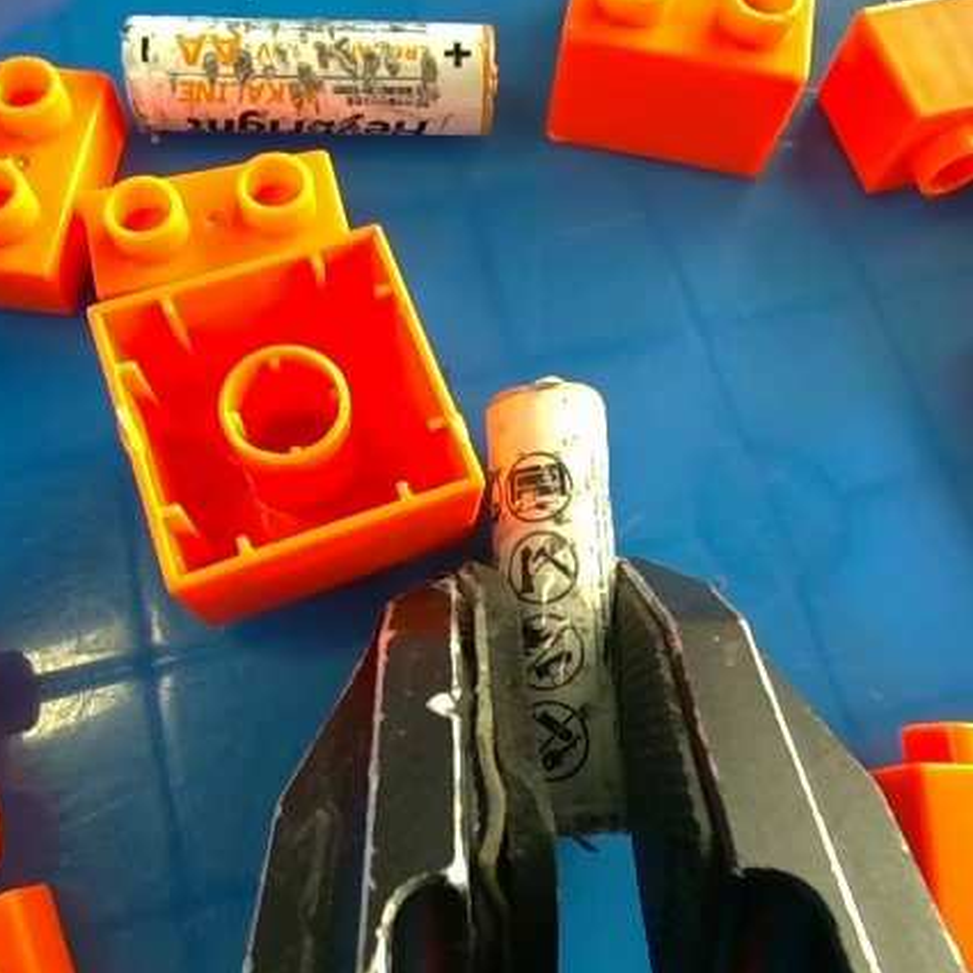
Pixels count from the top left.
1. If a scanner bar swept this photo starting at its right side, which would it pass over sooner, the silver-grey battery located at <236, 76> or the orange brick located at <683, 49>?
the orange brick
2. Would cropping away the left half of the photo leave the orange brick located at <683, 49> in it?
yes
